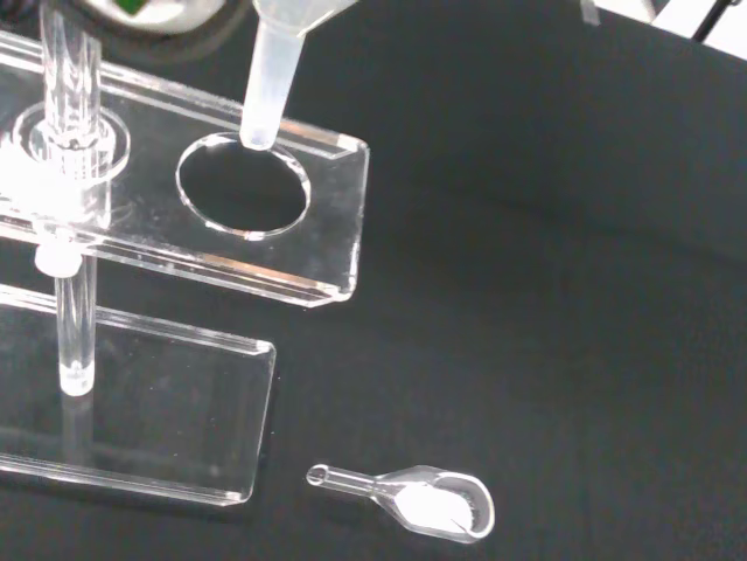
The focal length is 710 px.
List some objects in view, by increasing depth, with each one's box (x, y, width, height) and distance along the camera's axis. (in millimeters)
1. clear glass tube: [40, 2, 62, 394], 209 mm
2. clear acrylic rack: [0, 7, 369, 499], 232 mm
3. white powder: [395, 485, 78, 49], 396 mm
4. glass weighing scoop: [307, 464, 188, 79], 397 mm

